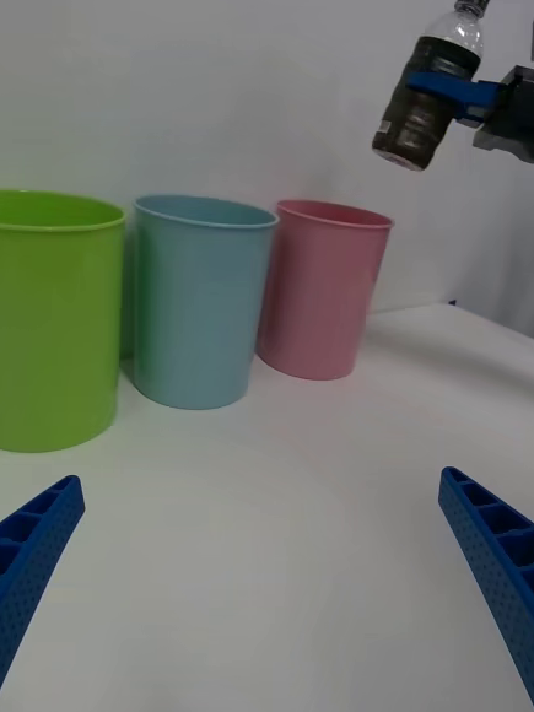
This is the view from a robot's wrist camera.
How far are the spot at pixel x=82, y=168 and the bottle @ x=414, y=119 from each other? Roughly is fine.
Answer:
333 millimetres.
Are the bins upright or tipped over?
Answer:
The bins are all standing upright.
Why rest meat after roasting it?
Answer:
Resting helps the meat keep its juices when it is sliced.
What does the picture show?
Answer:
Green, blue and pink bins stand in a row on a white surface while another gripper holds a dark-labelled bottle in the air, with blue gripper fingers in the foreground.
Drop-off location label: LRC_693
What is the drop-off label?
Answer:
LRC_693
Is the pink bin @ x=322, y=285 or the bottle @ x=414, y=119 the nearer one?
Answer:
The bottle.
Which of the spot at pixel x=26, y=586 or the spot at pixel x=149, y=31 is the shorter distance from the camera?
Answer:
The spot at pixel x=26, y=586.
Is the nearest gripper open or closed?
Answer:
Wide open
